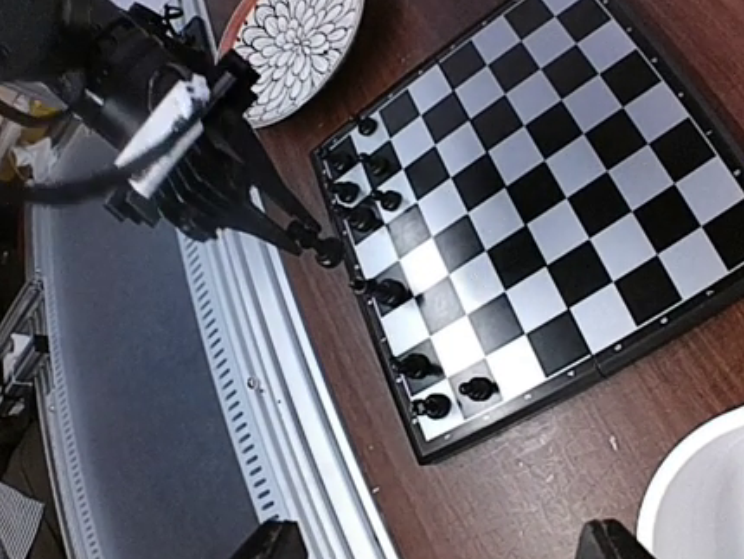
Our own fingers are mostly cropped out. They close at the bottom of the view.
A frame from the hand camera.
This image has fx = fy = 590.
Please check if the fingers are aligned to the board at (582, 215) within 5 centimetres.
No
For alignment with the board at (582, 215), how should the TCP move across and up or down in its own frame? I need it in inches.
3.6 inches to the right / 1.7 inches down
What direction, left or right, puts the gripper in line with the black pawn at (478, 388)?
Right
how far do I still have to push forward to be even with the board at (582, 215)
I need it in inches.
10.8 inches
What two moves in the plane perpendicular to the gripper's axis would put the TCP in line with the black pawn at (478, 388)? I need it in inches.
1.1 inches to the right / 5.7 inches down
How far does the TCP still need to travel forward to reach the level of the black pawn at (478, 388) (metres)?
0.233 metres
